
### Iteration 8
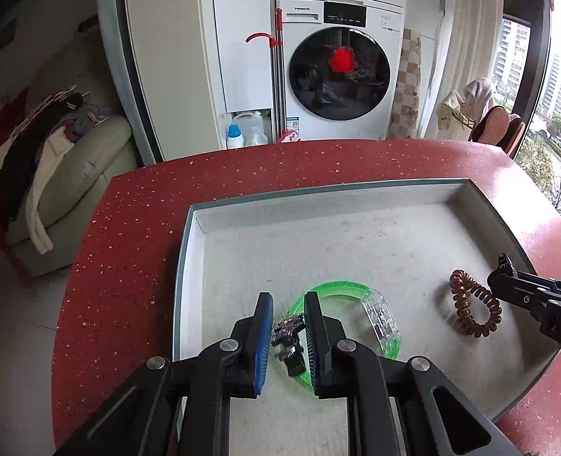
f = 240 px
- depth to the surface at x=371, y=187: 8 inches

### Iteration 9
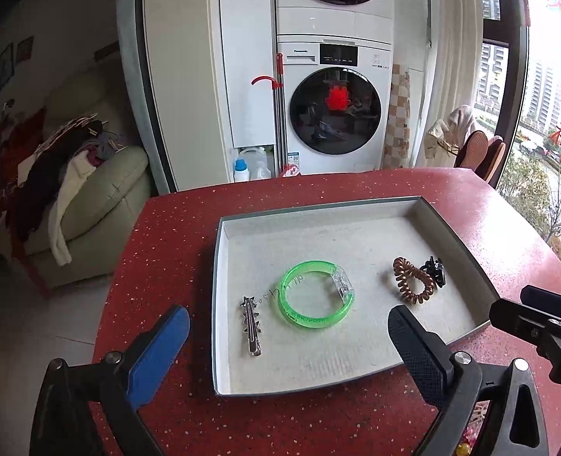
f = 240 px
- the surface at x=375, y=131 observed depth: 47 inches
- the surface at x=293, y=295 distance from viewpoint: 9 inches
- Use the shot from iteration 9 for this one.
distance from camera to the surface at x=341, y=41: 34 inches
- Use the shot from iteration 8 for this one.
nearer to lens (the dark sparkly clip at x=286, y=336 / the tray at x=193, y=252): The dark sparkly clip
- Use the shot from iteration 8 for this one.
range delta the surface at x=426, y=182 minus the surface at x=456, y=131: -22 inches
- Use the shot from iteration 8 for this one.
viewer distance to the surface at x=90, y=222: 9 inches
